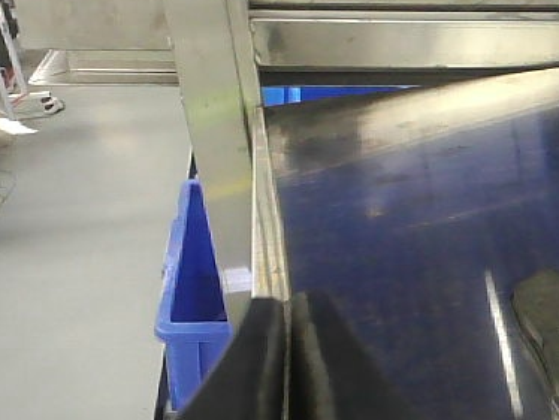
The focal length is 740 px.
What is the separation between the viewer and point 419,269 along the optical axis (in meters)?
0.38

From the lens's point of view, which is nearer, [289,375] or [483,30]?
[289,375]

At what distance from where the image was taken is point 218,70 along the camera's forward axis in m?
0.58

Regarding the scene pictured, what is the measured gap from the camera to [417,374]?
318 millimetres

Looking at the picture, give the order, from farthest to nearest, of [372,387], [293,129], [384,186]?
[293,129] > [384,186] > [372,387]

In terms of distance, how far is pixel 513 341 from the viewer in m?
0.33

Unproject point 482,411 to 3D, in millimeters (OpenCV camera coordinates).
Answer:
(79, 79, 296)

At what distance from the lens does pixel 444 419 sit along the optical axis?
295mm

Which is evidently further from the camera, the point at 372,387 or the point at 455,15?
the point at 455,15

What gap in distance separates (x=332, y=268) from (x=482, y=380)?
0.354ft

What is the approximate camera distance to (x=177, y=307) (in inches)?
33.77

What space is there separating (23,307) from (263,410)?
5.925 ft

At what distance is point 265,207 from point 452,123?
0.533 ft

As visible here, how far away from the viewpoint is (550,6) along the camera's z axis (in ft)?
2.04

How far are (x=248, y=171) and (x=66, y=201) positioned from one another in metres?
1.69

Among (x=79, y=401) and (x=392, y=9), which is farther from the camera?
(x=79, y=401)

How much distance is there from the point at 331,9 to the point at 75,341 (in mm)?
1225

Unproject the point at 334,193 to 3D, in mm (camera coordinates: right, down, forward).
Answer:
(34, -10, 464)

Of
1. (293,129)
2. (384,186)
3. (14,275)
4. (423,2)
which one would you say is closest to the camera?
(384,186)

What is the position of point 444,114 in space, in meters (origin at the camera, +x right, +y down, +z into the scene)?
(0.123, -0.072, 0.546)

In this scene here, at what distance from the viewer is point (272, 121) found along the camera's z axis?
22.56 inches

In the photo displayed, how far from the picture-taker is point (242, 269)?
66.8 centimetres

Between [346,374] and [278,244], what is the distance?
0.33 metres
